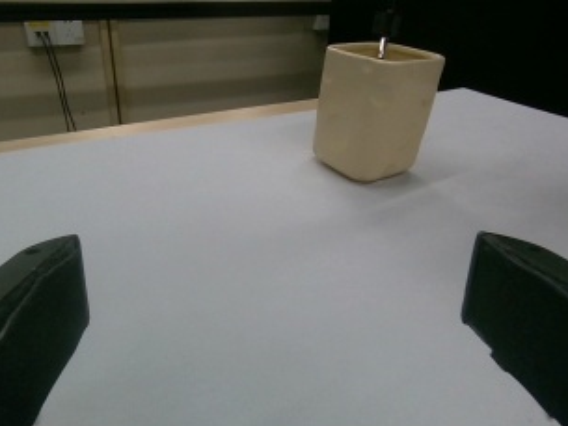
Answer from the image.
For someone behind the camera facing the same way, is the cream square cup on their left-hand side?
no
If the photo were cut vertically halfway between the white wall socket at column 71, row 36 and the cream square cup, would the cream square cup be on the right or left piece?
right
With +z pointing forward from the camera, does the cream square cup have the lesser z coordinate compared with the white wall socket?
yes
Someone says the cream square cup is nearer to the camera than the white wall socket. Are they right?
yes
